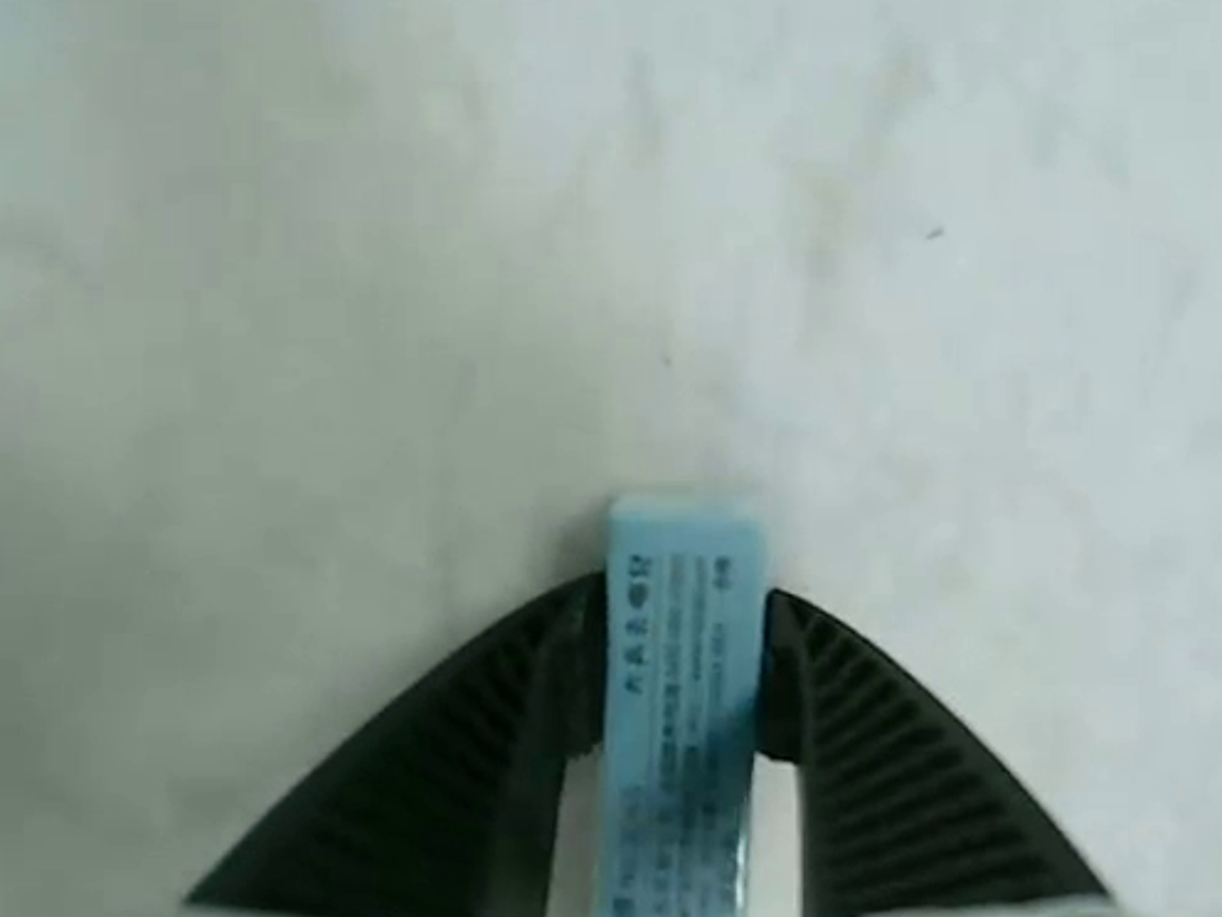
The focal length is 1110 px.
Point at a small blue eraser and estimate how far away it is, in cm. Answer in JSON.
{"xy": [683, 760], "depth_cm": 12.0}
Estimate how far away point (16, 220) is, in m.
0.128
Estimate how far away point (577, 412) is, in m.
0.130
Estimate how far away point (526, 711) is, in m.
0.106
